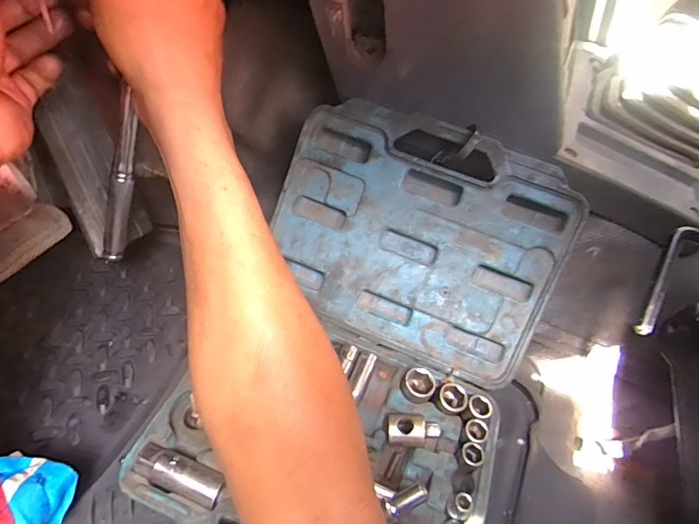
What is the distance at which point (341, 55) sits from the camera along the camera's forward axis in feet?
1.139

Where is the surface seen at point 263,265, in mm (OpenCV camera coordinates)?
(-48, 2, 237)

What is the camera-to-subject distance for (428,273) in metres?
0.371

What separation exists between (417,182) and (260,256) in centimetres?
18.9

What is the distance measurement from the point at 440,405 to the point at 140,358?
0.263m

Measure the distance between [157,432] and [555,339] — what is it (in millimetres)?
365

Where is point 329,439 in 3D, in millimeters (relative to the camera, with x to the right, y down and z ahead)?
(-11, 95, 229)

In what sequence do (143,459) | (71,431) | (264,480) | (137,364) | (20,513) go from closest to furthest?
(264,480), (20,513), (143,459), (71,431), (137,364)

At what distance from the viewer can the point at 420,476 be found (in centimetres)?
32.3

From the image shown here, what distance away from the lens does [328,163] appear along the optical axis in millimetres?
379

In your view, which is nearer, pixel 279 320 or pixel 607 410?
pixel 279 320

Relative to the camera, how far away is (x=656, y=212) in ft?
1.154

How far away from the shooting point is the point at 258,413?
225 millimetres

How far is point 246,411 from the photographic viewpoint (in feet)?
0.742

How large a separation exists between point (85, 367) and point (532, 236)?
0.390 metres

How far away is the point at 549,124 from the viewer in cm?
33.0

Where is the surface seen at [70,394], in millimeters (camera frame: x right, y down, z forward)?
(-227, 108, 350)

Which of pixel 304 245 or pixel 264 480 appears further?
pixel 304 245

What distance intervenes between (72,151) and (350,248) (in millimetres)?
236

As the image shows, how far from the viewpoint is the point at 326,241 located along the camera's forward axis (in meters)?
0.385

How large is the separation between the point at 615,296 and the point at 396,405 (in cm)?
22.4

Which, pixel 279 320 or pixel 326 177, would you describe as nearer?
pixel 279 320

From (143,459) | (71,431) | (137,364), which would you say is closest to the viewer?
(143,459)
